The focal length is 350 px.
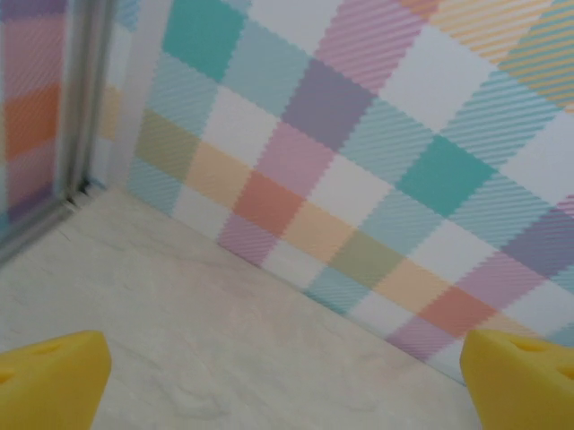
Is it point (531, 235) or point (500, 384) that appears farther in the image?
point (531, 235)

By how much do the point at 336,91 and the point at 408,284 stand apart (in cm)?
32.4

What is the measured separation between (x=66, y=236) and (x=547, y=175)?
62.9 centimetres

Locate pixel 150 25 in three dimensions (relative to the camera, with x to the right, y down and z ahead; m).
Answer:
(-0.163, -0.237, 0.432)

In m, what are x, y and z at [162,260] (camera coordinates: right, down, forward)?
(-0.180, 0.067, 0.533)

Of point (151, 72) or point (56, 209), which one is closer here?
point (151, 72)

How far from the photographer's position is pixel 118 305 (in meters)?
0.455

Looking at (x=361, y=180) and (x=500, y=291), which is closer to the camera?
(x=361, y=180)

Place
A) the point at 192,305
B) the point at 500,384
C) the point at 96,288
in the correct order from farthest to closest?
1. the point at 192,305
2. the point at 96,288
3. the point at 500,384

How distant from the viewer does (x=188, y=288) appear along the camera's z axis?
1.705 feet

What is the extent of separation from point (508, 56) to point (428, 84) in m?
0.080

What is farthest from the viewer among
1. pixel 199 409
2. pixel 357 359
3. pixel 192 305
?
pixel 357 359

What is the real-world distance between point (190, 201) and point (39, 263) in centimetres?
22.2

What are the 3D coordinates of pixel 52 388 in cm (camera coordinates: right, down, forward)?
(-4.8, 3.6, 7.3)

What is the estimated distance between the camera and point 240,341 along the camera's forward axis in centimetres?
49.7

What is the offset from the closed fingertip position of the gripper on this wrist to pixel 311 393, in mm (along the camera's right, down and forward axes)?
(41, 214, 399)

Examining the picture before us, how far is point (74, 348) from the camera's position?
8.0 centimetres

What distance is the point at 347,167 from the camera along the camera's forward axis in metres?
0.476

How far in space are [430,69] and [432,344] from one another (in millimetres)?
468

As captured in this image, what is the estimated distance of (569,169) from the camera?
1.349ft

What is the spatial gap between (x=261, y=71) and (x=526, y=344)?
0.417m

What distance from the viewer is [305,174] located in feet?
1.631

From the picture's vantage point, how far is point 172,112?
493 mm

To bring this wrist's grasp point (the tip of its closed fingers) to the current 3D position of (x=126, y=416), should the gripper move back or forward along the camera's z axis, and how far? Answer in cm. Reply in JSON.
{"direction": "forward", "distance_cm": 28.2}

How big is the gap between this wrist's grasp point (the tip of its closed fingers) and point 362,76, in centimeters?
38.4

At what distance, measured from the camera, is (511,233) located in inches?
18.61

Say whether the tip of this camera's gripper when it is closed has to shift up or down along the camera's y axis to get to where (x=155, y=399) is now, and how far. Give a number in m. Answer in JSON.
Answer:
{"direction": "down", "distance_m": 0.174}
